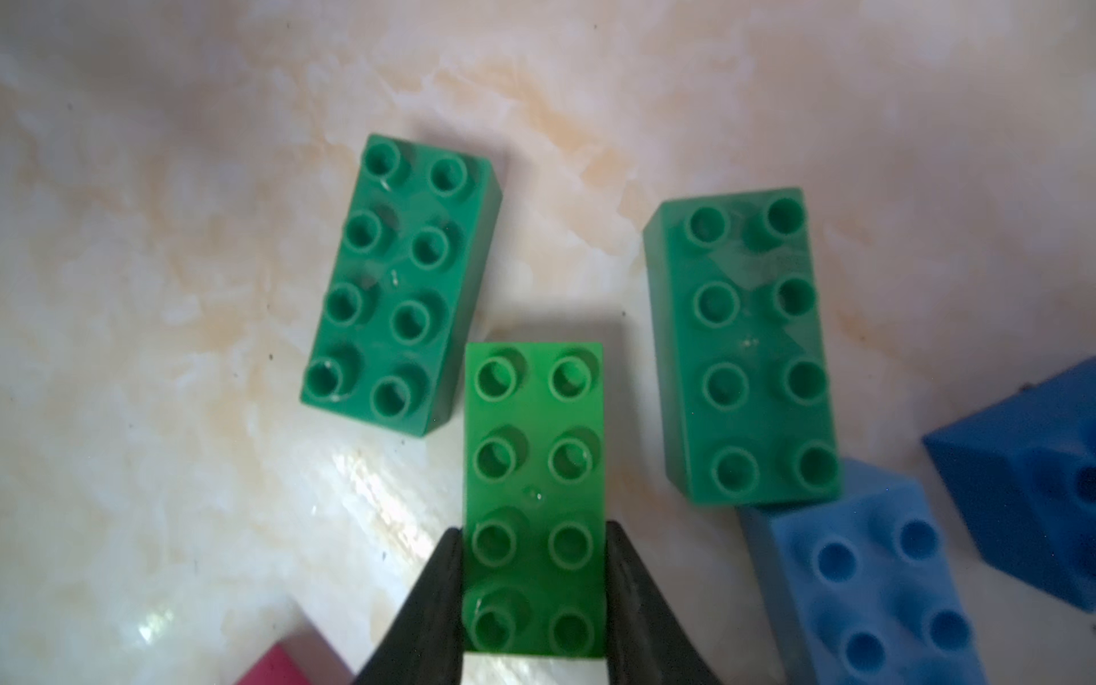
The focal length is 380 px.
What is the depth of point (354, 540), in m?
0.107
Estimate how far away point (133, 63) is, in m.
0.124
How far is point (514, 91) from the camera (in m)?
0.115
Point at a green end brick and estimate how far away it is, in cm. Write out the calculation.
Pixel: (534, 398)
Edges: (465, 500), (603, 500)
Span in the image = 603 - 465 = 138 px
True span ≈ 3.1 cm
Depth = focal length · true span / span in the image = 380 · 3.1 / 138 = 8.5 cm
